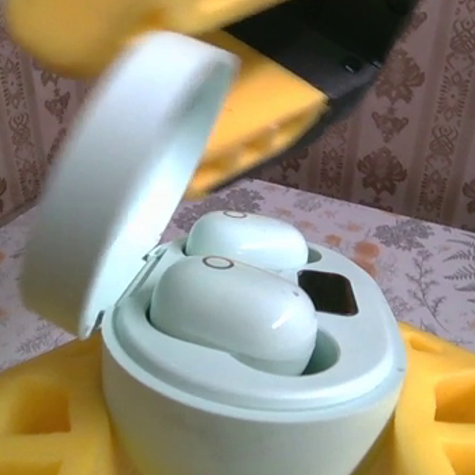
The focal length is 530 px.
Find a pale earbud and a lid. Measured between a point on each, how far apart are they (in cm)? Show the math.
Pale earbud: pixel (214, 301), depth ≈ 5.9 cm
Lid: pixel (132, 151), depth ≈ 5.2 cm
Offset in the image plane ≈ 1.8 cm
Depth offset = 5.9 − 5.2 = 0.7 cm
Total distance = √(offset in the image plane² + depth offset²) = √(1.8² + 0.7²) = 1.9 cm
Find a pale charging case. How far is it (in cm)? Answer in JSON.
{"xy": [199, 417], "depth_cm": 5.2}
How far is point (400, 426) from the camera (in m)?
0.057
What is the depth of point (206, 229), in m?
0.086
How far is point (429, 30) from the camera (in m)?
0.632
